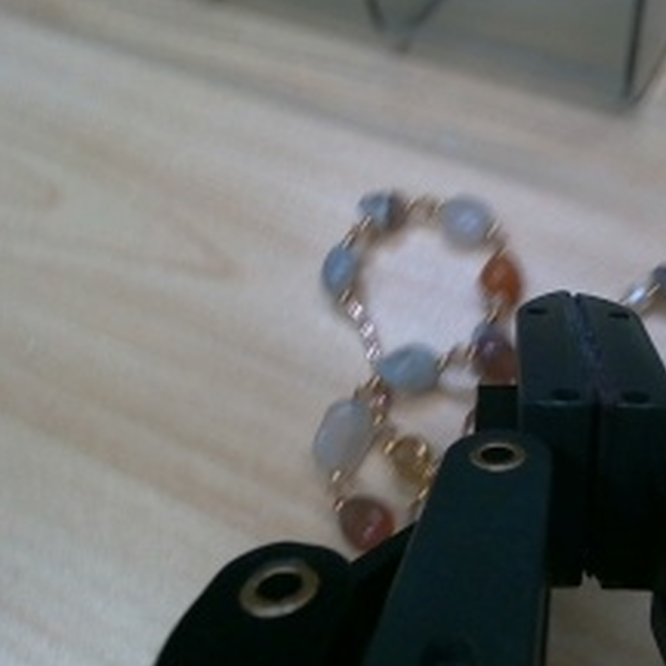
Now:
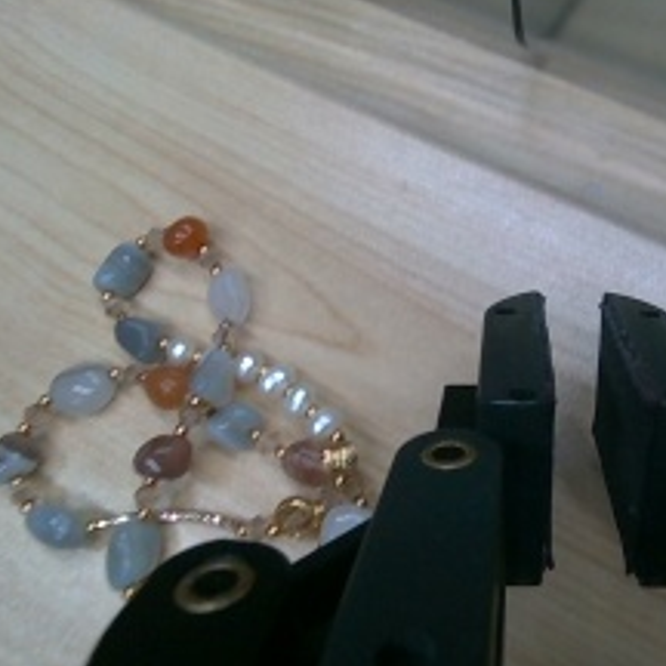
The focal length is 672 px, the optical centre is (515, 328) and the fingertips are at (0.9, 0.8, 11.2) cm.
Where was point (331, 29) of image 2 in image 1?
[223, 39]
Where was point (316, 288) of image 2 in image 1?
[194, 227]
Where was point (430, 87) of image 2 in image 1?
[308, 76]
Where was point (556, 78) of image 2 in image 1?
[418, 67]
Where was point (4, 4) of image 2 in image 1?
out of view
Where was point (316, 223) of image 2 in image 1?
[200, 178]
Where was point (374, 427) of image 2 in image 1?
[230, 344]
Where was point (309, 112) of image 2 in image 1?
[199, 98]
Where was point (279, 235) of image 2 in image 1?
[164, 189]
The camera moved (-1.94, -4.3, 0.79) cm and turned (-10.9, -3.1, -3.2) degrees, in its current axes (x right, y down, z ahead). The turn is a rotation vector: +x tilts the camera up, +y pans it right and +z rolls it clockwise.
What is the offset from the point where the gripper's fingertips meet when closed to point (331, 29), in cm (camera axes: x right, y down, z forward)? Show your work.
In image 1: (223, 39)
Lens distortion: small
Without the rotation = (223, 39) rotated by (10.9, 3.1, 3.2) degrees = (257, -136)
Disparity in y = -136 - 29 = -165 px
Pixels from centre = -136 - 328 = -464 px
Depth = (focal length * move down - pixels from centre * move ahead) / disparity = (672 * (-4.3) - (-464) * 0.79) / (-165) = (-2889.6 - (-366.56)) / (-165) = -2523.04 / (-165) = 15.3 cm
Right of the camera = (x - centre x) * depth / focal length = (331 - 515) * 15.3 / 672 = -4.2 cm
Down from the camera = (y - centre y) * depth / focal length = (29 - 328) * 15.3 / 672 = -6.8 cm
From the fingertips = (right, down, depth) - fingertips = (-4.2, -6.8, 15.3) - (0.9, 0.8, 11.2) = (-5.1, -7.6, 4.1) cm
Between the fingers? no
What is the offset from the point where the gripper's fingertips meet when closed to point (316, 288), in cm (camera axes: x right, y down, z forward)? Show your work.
In image 1: (194, 227)
Lens distortion: small
Without the rotation = (194, 227) rotated by (10.9, 3.1, 3.2) degrees = (233, 77)
Disparity in y = 77 - 288 = -211 px
Pixels from centre = 77 - 328 = -251 px
Depth = (focal length * move down - pixels from centre * move ahead) / disparity = (672 * (-4.3) - (-251) * 0.79) / (-211) = (-2889.6 - (-198.29)) / (-211) = -2691.31 / (-211) = 12.8 cm
Right of the camera = (x - centre x) * depth / focal length = (316 - 515) * 12.8 / 672 = -3.8 cm
Down from the camera = (y - centre y) * depth / focal length = (288 - 328) * 12.8 / 672 = -0.8 cm
From the fingertips = (right, down, depth) - fingertips = (-3.8, -0.8, 12.8) - (0.9, 0.8, 11.2) = (-4.7, -1.6, 1.6) cm
Between the fingers? no
